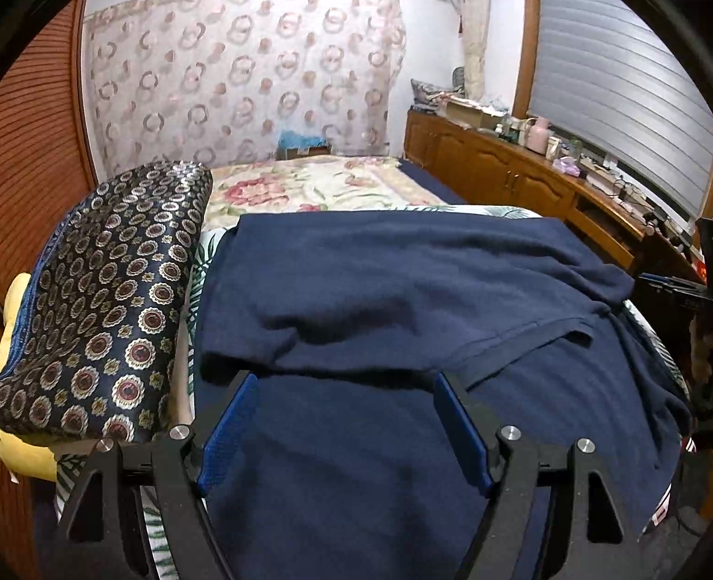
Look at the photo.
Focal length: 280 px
**The patterned cushion @ (108, 289) to the navy garment @ (398, 293), how far?**
0.201m

**Compared with the spot at (467, 174), is the spot at (205, 435) closer to the camera? Answer yes or no.**
yes

**How far from the camera would you say the navy garment @ (398, 293) is?**
0.217m

